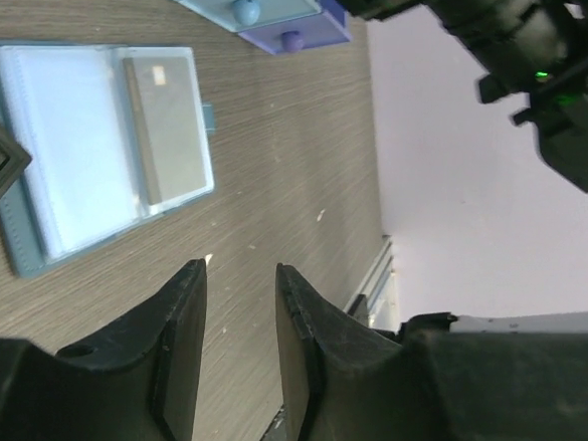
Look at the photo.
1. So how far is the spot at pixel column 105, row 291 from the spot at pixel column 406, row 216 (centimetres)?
I'd say 66.5 centimetres.
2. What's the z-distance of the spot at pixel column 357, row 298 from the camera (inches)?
About 26.4 inches.
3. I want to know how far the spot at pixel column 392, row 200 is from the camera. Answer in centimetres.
The spot at pixel column 392, row 200 sits about 81.7 centimetres away.
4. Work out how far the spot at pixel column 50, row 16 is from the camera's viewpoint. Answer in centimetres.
Around 19.9 centimetres.
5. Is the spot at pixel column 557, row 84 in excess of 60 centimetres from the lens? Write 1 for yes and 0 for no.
0
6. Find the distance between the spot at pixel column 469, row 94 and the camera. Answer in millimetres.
The depth is 708 millimetres.
